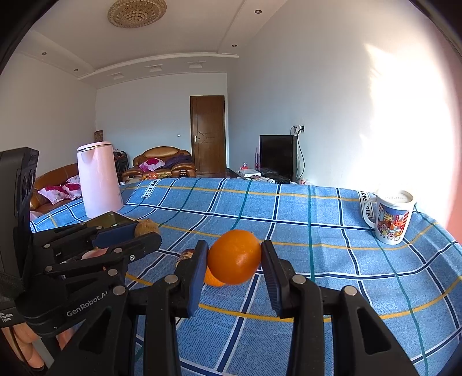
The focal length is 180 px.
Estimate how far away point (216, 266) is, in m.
0.11
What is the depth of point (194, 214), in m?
0.42
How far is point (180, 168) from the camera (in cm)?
326.0
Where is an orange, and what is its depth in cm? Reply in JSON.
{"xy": [234, 256], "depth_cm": 10.5}
